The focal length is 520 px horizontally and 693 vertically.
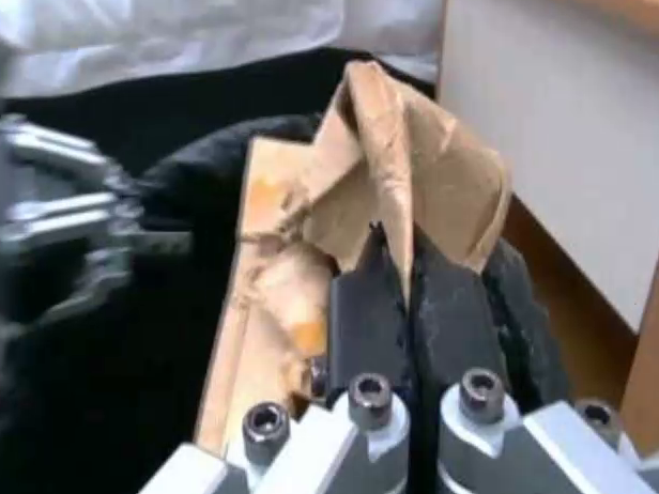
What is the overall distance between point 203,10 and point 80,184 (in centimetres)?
37.5

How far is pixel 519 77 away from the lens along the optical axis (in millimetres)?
460

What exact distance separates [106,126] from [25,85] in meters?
0.103

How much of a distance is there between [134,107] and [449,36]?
0.402 metres

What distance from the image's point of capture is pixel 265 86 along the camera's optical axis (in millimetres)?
704

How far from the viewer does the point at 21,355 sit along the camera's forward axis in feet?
0.801

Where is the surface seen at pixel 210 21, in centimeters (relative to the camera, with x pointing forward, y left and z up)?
(58.8, 13.3, 18.8)

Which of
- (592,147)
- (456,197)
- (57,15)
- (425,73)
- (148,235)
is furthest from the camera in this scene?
(425,73)

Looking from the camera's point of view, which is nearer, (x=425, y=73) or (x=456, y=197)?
(x=456, y=197)

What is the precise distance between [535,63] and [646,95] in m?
0.122

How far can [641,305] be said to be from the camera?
0.351 meters

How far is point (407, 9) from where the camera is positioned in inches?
26.76

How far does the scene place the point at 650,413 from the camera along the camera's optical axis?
0.378 meters

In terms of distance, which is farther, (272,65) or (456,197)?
(272,65)

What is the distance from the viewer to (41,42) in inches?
22.80

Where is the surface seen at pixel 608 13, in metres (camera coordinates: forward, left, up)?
(0.335, -0.181, 0.114)

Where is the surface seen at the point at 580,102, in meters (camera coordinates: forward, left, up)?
(0.379, -0.185, 0.080)

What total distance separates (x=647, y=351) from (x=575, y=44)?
17.2 centimetres

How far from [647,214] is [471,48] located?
0.861ft

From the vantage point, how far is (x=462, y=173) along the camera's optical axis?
13.7 cm

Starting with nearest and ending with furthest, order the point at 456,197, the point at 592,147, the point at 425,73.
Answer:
1. the point at 456,197
2. the point at 592,147
3. the point at 425,73

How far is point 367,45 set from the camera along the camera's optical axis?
2.231ft
